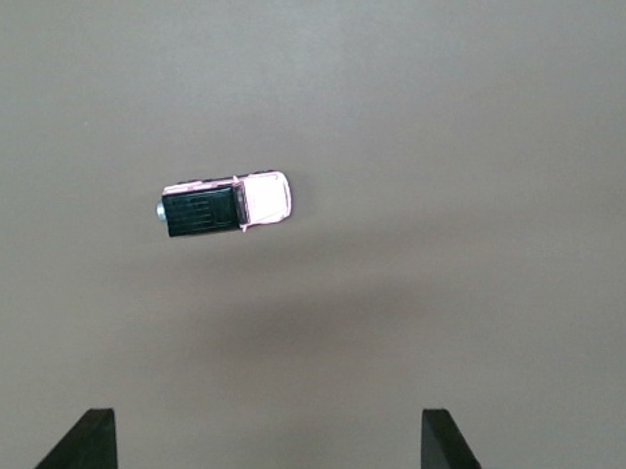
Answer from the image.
[request] Where in the image can you see the can? (Use can't see it if it's out of view.)
[reply] can't see it
[request] How far away does point <145, 98> sit from the point where this was shot?
[reply] ~51.7 centimeters
[request] Point to the jeep, then give the depth in cm. (Use can't see it if it's out of view.)
[reply] <225, 201>, 50.1 centimeters
